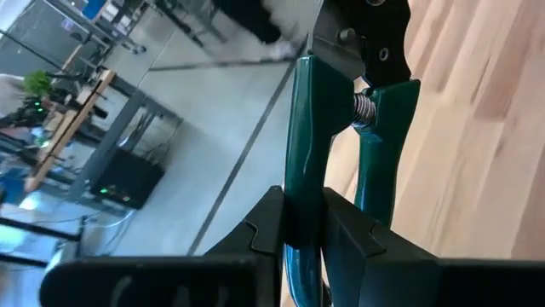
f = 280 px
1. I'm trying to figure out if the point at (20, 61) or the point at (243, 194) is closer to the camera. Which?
The point at (243, 194)
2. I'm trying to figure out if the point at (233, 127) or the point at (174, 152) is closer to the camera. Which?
The point at (233, 127)
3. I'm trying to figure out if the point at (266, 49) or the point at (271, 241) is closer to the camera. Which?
The point at (271, 241)
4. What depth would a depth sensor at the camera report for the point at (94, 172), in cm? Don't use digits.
Two hundred fifty-nine centimetres
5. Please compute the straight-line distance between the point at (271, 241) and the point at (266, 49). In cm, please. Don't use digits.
Three hundred two centimetres
